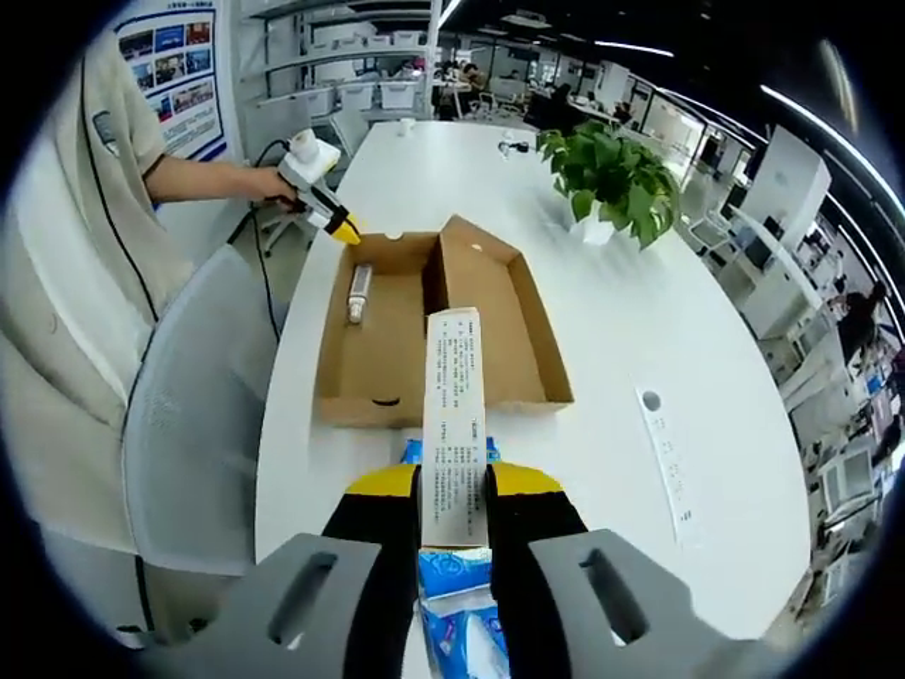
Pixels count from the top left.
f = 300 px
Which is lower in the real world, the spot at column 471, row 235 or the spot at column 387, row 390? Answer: The spot at column 387, row 390 is lower.
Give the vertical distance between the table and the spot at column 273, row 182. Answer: Its height is 21.0 cm.
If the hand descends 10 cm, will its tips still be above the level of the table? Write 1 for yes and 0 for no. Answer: 1
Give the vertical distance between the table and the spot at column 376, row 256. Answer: It's 4.8 cm up.
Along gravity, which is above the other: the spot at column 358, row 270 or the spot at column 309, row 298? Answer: The spot at column 358, row 270 is higher.
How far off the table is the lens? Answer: The camera is at 36.4 cm.
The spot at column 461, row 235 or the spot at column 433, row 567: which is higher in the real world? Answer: It's the spot at column 461, row 235.
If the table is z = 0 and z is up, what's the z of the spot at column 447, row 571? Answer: Its height is 4.5 cm.
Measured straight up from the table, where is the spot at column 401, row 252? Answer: Its height is 5.3 cm.
